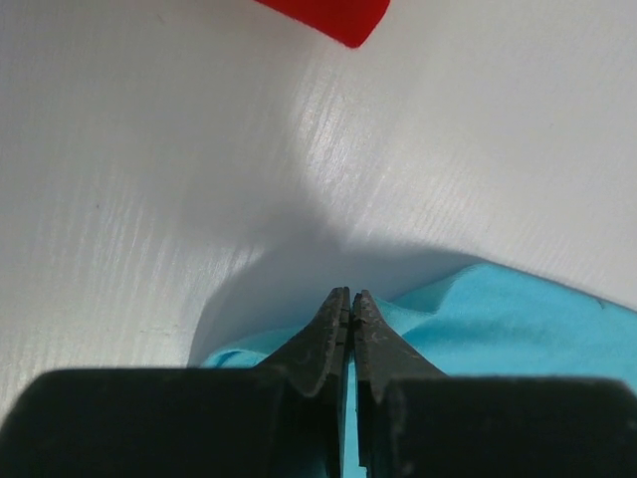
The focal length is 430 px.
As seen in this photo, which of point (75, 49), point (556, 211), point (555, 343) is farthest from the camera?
point (555, 343)

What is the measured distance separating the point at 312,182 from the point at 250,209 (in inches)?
0.92

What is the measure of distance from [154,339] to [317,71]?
0.12 metres

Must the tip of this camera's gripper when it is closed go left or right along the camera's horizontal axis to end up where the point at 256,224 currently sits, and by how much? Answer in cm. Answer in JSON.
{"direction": "left", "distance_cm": 3.3}

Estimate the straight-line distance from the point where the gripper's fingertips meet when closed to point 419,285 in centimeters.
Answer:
4.6

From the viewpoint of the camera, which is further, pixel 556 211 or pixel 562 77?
pixel 556 211

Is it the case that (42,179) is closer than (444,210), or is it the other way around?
(42,179)

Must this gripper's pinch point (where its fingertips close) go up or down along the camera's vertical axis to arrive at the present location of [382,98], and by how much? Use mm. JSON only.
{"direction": "up", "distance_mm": 67}

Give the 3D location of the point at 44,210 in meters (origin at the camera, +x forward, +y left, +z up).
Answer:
(0.140, 0.085, 0.009)

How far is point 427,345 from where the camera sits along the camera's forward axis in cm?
19.1

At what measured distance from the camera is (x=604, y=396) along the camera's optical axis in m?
0.03

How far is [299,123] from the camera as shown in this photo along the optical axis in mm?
141

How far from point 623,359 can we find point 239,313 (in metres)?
0.22

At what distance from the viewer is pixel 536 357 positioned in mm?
216

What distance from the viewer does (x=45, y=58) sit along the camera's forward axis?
12.2cm

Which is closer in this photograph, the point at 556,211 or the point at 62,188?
the point at 62,188

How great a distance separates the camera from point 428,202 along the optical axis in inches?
6.43

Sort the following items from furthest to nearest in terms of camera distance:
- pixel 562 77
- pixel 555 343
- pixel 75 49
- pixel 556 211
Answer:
pixel 555 343, pixel 556 211, pixel 562 77, pixel 75 49

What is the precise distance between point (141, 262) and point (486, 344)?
0.16m

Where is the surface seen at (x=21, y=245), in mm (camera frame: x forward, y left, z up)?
(143, 94, -2)

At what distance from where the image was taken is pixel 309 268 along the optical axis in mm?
167

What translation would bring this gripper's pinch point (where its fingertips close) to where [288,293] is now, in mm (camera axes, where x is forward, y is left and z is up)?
(21, 23, -1)

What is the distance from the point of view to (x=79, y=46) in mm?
122

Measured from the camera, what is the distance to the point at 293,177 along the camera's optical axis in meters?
0.15

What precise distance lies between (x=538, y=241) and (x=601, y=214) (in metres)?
0.03

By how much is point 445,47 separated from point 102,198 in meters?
0.12

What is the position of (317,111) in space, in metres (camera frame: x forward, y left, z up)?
(0.141, 0.000, 0.042)
